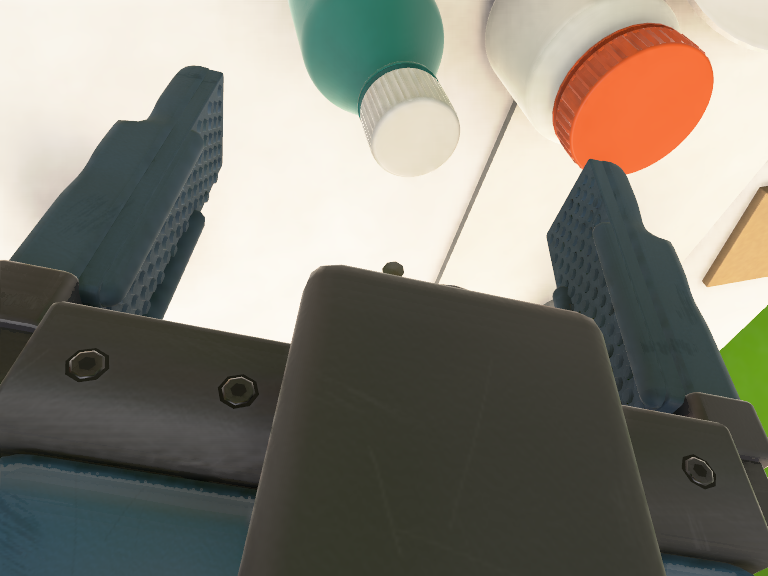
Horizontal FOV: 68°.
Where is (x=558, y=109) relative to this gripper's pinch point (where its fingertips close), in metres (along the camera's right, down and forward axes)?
(0.065, -0.037, 0.072)

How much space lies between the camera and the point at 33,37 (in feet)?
0.776

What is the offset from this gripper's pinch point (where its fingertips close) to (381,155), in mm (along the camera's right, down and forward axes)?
(-5, 0, -7)

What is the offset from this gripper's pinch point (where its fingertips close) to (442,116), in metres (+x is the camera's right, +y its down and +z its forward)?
(0.010, -0.008, -0.012)

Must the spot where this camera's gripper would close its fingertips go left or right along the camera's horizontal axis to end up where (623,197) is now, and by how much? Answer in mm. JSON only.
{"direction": "right", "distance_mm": 54}

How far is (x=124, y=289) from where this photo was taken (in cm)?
9.1

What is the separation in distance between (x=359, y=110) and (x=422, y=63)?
0.074 ft

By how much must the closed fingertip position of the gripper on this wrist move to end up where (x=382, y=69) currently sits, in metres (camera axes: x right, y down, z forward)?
(-0.005, -0.023, -0.005)

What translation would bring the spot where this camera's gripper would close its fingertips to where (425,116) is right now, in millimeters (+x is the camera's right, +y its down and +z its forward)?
(6, -8, -13)

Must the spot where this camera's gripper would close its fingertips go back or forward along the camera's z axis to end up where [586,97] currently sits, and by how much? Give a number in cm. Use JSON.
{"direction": "forward", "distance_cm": 5.5}

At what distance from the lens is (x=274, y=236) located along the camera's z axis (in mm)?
344

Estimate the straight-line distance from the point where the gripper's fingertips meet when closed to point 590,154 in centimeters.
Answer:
11.1

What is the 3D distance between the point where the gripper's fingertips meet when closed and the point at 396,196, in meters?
0.188

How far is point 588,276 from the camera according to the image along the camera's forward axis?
13.7 centimetres

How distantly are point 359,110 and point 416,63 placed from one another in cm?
2.0

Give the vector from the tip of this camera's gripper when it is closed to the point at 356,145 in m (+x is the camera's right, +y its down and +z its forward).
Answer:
(-0.019, -0.043, 0.155)

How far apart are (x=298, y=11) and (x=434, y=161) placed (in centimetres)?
7.4

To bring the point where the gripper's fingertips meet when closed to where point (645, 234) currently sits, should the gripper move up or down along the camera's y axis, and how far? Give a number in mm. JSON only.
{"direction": "down", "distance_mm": 22}

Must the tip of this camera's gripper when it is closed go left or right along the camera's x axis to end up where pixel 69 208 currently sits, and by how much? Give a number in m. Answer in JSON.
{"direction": "left", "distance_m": 0.058}

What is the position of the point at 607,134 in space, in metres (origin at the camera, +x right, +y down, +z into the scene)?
(0.088, -0.060, 0.224)
